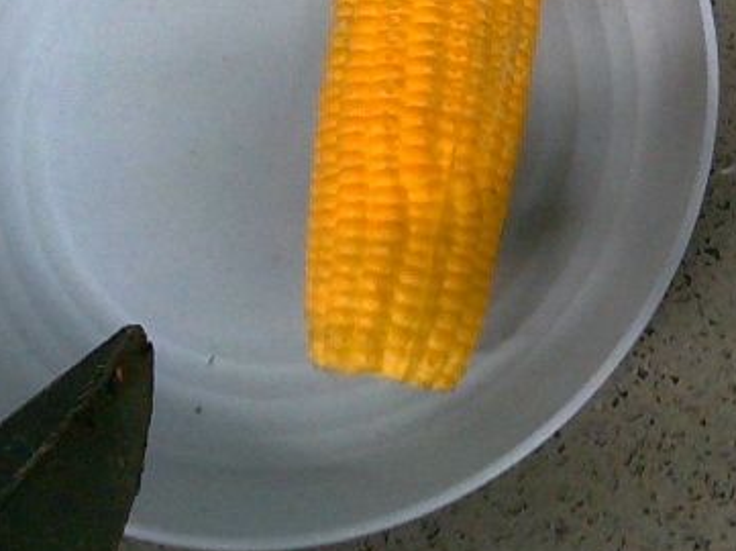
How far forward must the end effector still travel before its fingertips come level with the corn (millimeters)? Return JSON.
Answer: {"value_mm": 86}
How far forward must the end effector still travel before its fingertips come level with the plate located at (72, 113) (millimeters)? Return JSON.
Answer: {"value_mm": 135}
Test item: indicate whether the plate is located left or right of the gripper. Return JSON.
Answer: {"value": "left"}
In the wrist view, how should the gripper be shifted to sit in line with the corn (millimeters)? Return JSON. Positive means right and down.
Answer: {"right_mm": -5, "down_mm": -1}
